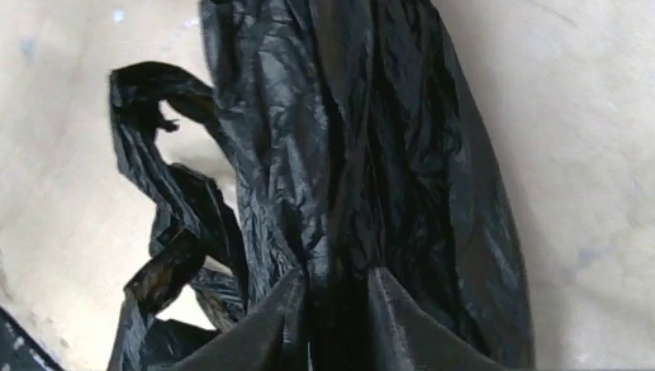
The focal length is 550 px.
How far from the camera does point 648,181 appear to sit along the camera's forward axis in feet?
0.584

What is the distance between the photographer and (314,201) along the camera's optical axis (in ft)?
0.449

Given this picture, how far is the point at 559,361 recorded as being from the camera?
0.643 feet

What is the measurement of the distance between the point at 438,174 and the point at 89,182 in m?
0.231

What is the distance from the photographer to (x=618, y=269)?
0.603 ft

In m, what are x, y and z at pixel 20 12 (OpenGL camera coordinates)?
(-0.187, 0.106, -0.347)

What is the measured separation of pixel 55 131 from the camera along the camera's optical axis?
338 mm

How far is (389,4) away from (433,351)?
0.417 feet

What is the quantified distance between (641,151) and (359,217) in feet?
0.340

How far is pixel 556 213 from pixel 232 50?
124 millimetres

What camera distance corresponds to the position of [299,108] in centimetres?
14.3

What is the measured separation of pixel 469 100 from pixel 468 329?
2.99 inches

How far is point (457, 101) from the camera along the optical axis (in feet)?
0.588

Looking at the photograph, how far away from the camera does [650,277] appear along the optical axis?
7.05 inches

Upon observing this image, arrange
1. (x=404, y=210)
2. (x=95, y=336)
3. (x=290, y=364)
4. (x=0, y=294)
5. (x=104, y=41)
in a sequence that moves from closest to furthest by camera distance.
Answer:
(x=290, y=364), (x=404, y=210), (x=104, y=41), (x=95, y=336), (x=0, y=294)

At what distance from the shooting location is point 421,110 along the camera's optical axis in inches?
6.99

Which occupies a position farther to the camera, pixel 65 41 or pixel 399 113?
pixel 65 41

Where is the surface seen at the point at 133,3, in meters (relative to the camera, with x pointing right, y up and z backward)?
(-0.101, 0.095, -0.295)

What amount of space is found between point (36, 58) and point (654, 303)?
0.351 meters

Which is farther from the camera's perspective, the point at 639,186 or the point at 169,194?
the point at 169,194

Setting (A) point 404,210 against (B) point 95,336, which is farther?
(B) point 95,336

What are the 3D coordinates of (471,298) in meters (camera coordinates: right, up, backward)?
(0.044, -0.034, -0.165)

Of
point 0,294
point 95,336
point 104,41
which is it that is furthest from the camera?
point 0,294
